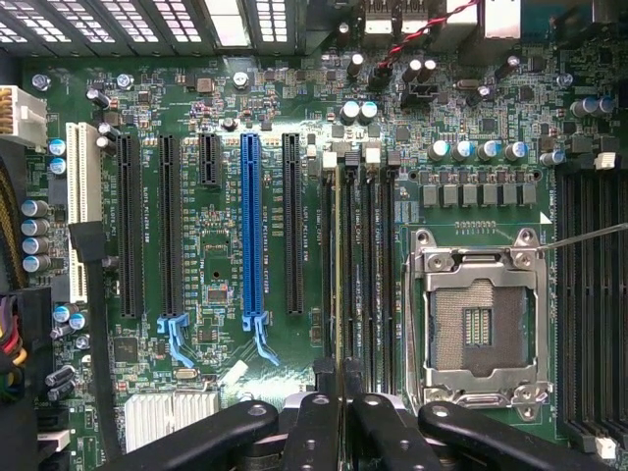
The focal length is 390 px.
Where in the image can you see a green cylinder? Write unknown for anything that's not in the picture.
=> unknown
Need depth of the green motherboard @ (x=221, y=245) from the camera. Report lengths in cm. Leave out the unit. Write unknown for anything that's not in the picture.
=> 19.8
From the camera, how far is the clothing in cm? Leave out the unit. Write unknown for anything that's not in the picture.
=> unknown
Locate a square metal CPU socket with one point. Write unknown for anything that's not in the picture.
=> (x=482, y=314)
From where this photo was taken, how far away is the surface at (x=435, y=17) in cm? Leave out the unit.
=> 18.4
